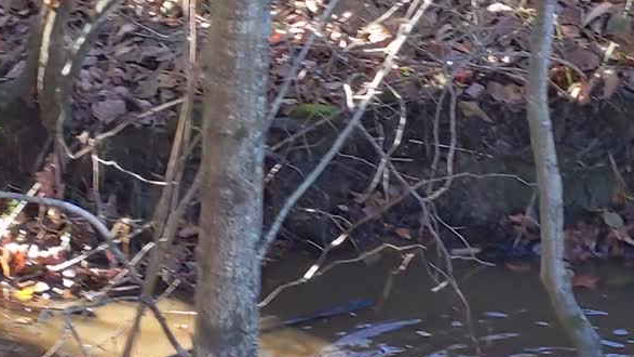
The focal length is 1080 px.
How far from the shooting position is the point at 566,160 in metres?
6.59

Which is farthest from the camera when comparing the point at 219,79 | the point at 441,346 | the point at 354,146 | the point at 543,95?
the point at 354,146

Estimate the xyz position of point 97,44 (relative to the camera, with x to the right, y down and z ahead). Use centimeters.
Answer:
(-140, -85, 690)

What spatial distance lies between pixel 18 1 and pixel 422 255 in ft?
10.6

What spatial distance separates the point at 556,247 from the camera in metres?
4.40

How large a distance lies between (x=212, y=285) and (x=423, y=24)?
3844mm

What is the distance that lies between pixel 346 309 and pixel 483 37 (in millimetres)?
1882

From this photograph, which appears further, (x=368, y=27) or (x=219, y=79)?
(x=368, y=27)

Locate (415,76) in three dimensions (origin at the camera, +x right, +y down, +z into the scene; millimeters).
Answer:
(553, -574, 6094)

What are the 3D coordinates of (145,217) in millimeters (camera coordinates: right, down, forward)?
(-988, 227, 6225)

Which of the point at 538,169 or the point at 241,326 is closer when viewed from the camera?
the point at 241,326

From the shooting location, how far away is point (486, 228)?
258 inches

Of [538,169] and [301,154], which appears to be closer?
[538,169]

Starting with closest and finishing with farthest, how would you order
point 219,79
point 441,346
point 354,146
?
point 219,79
point 441,346
point 354,146

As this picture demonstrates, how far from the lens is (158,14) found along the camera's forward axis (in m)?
7.06

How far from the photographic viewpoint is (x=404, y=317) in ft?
18.8

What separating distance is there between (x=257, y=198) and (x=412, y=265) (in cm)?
313

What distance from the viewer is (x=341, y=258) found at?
636cm

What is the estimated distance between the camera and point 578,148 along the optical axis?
661 centimetres

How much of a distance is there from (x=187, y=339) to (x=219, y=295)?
2166 millimetres

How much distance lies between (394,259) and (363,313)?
2.03 feet

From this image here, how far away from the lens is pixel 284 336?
5439 millimetres

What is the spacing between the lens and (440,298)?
5.93 meters
